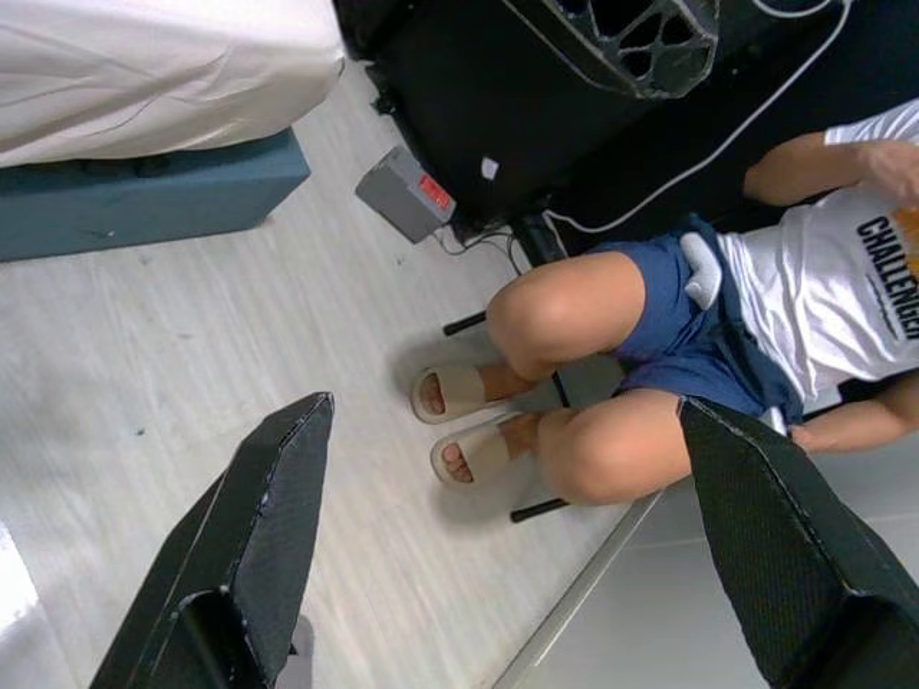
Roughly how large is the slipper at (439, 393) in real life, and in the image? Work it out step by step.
Real size ≈ 14.0 cm
Endpoints: (412, 404), (480, 379)
Apparent size = √((480 - 412)² + (404 - 379)²) = 72 px
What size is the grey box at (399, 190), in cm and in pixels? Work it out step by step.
Real size ≈ 16.8 cm
Endpoints: (375, 166), (436, 227)
Apparent size = √((436 - 375)² + (227 - 166)²) = 86 px
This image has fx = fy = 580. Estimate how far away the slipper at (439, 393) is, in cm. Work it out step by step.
Depth = focal length × real size / apparent size = 580 × 14.0 / 72 = 112.8 cm
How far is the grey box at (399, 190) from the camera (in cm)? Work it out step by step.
Depth = focal length × real size / apparent size = 580 × 16.8 / 86 = 113.3 cm
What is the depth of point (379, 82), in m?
1.29
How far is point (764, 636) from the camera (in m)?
0.08
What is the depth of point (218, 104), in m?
0.61
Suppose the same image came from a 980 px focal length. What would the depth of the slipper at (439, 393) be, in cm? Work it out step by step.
Depth = focal length × real size / apparent size = 980 × 14.0 / 72 = 190.6 cm
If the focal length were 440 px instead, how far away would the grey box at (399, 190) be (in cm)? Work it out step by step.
Depth = focal length × real size / apparent size = 440 × 16.8 / 86 = 86.0 cm
